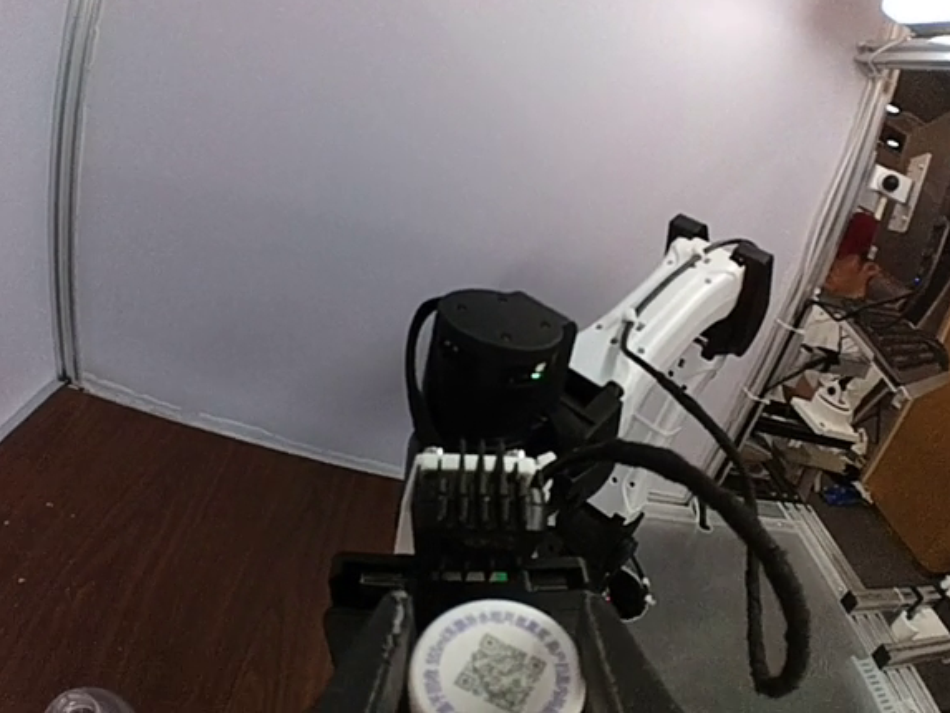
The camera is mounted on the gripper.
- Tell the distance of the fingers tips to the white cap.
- 1.3 centimeters
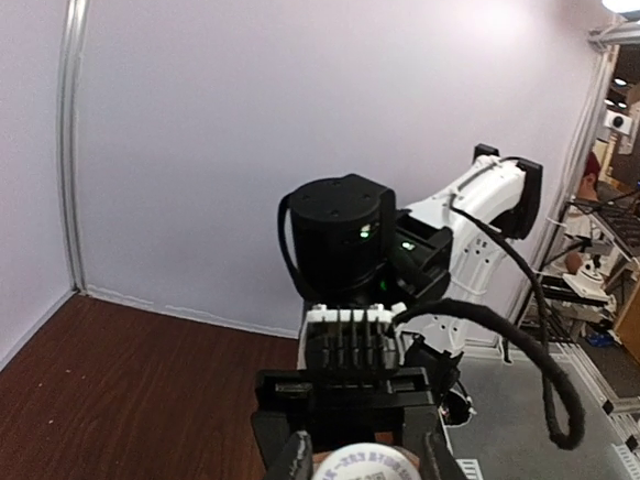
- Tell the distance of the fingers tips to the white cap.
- 1.3 centimeters
